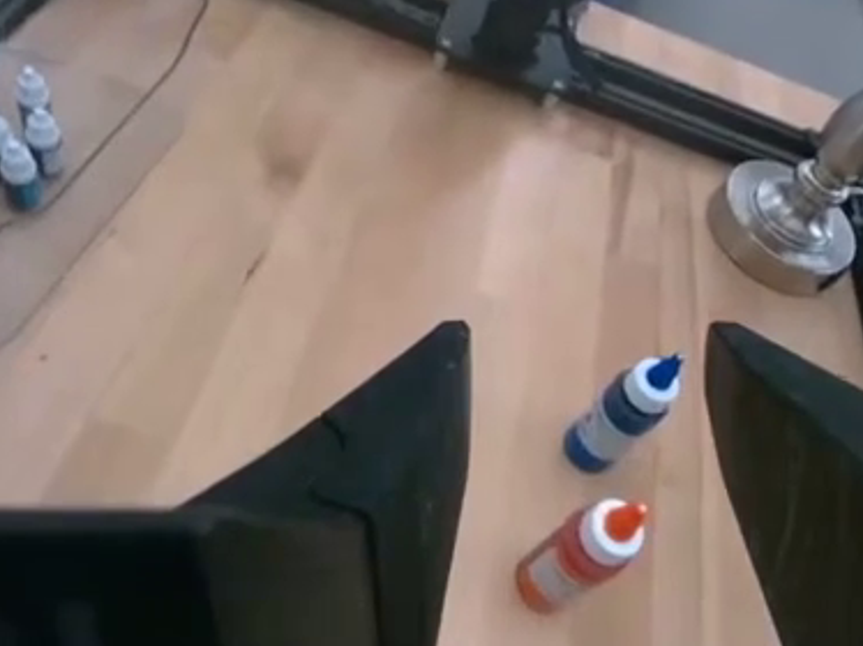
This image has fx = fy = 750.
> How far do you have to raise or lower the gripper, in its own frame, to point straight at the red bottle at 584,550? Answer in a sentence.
Viewed through the wrist-mounted camera, the red bottle at 584,550 is displaced vertically from the gripper's boresight by 20.6 centimetres down.
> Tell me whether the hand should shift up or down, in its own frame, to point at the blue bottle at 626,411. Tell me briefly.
Shift down.
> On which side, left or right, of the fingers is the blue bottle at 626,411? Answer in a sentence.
The side of the gripper that the blue bottle at 626,411 is on is the right.
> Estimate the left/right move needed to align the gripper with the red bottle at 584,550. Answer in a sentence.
The sideways correction needed to align the end effector with the red bottle at 584,550 is 2.7 centimetres right.
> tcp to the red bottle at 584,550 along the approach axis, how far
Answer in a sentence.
In the gripper's forward direction, the gap from the tips to the red bottle at 584,550 measures 18.1 centimetres.
